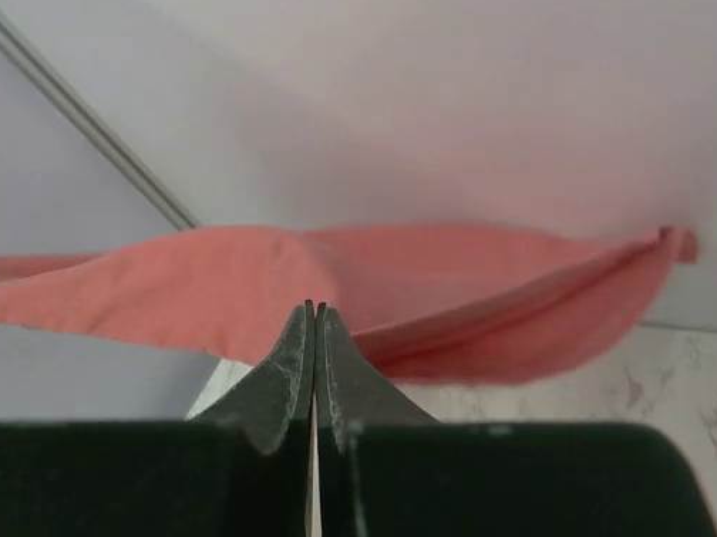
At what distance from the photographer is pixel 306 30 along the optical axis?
513 mm

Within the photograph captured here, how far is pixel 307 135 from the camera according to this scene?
0.64 meters

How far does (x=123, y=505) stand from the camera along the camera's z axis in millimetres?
31

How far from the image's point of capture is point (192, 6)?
21.50 inches

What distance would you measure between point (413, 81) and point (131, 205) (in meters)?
0.58

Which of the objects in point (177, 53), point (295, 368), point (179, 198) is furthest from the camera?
point (179, 198)

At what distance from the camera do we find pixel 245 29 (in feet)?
1.78

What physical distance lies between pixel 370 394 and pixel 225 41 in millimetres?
564

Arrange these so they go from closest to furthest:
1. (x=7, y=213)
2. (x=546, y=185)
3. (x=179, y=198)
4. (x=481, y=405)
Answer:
(x=546, y=185), (x=481, y=405), (x=7, y=213), (x=179, y=198)

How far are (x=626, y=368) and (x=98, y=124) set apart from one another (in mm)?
792

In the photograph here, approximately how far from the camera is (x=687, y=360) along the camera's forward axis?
0.61m

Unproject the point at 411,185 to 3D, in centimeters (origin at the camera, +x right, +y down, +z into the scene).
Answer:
(6.0, -9.5, 63.6)

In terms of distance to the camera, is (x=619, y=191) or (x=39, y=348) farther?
(x=39, y=348)

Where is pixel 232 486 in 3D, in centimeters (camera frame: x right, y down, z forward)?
(-0.8, 1.4, 3.7)

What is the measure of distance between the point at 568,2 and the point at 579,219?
23.3cm

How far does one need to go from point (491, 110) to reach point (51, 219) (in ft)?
2.15

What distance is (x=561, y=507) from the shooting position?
0.106ft

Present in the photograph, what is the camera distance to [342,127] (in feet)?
1.98

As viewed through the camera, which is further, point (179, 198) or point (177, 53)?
point (179, 198)

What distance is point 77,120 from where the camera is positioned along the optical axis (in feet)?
2.63

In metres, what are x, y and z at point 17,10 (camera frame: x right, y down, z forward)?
(-0.441, -0.334, 0.672)

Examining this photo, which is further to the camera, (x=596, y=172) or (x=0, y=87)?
(x=0, y=87)

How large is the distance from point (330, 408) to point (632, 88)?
0.44 m
